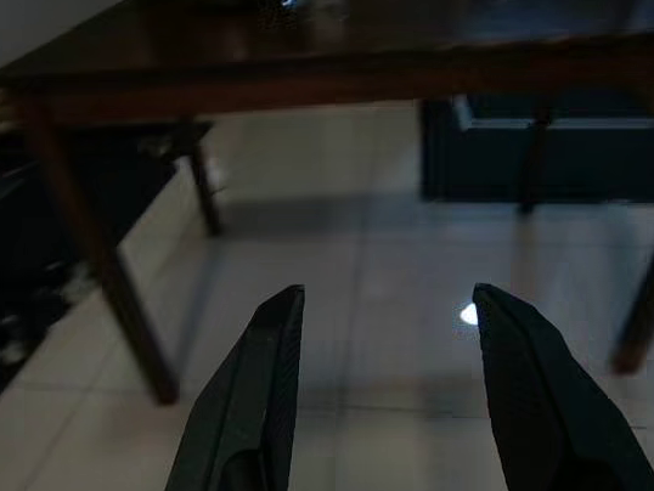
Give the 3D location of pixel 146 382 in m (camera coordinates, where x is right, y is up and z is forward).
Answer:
(-0.327, -0.248, 0.898)

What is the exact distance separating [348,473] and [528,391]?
2.674 feet

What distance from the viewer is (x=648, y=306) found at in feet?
2.675

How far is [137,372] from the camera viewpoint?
101.2 cm

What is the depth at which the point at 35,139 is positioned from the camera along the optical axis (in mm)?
608

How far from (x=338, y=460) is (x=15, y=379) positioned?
0.696 metres

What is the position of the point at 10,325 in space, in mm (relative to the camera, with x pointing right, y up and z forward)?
(-653, -164, 1022)

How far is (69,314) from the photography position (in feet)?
3.824

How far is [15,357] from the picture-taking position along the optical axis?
40.74 inches

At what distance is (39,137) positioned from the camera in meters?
0.606

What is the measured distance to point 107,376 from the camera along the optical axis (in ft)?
3.322

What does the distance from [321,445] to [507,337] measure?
83.5cm

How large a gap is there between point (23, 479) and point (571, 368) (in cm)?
103.3

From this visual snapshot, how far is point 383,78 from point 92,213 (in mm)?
444

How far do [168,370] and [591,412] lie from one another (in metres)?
0.923

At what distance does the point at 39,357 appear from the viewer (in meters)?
1.068

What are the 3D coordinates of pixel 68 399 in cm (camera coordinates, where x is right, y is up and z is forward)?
(-50.8, -30.3, 97.6)

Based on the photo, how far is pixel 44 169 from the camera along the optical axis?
0.639 metres
